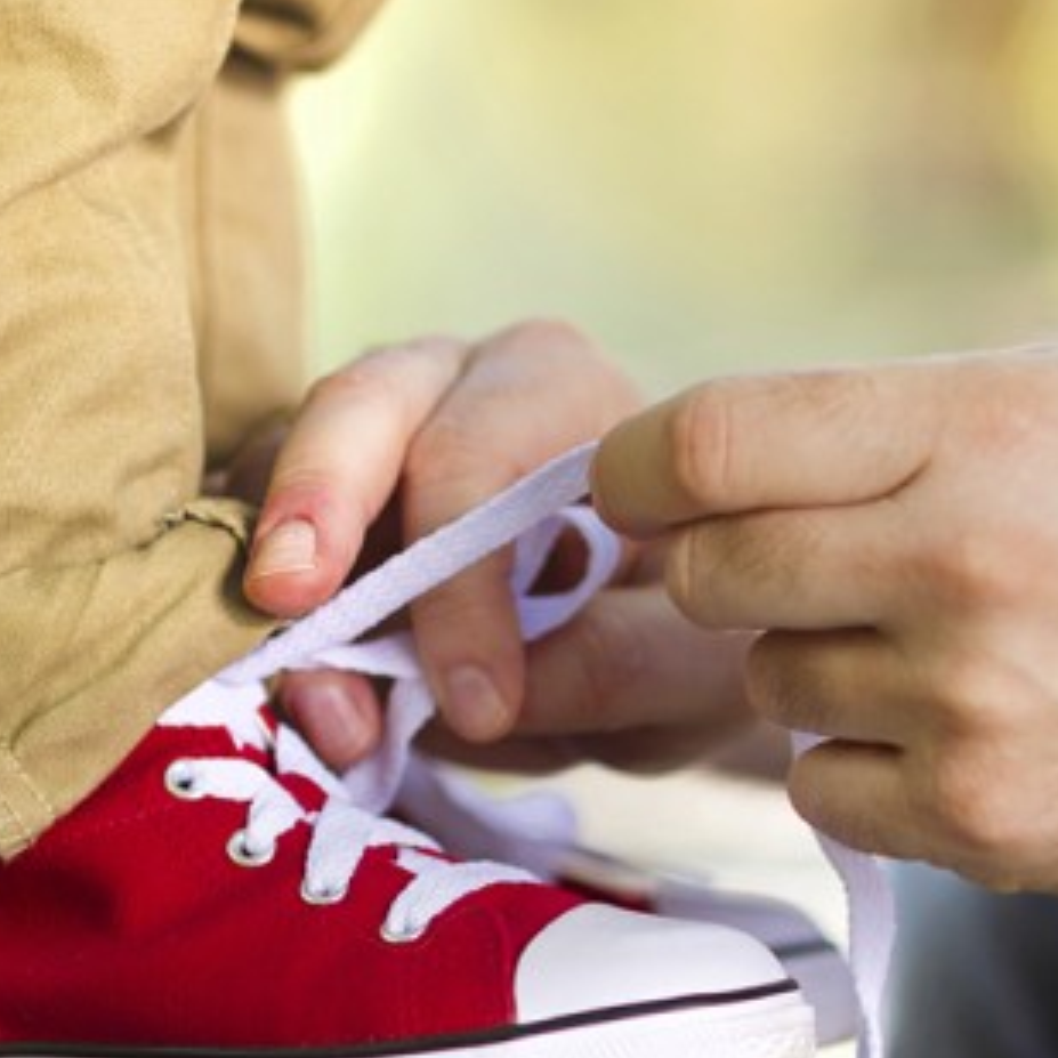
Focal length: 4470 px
distance from the red sneaker @ column 292, row 991 to the white rubber toe cap @ column 631, row 963 (centimeters)? A rough figure will do. Spell it out. Answer: six centimetres
If you stretched a string from the red canvas upper @ column 186, row 936 straight to the rolled pant cuff @ column 11, row 717, how long would it be (centimeters)? A rough figure will do. Spell it out. Answer: five centimetres
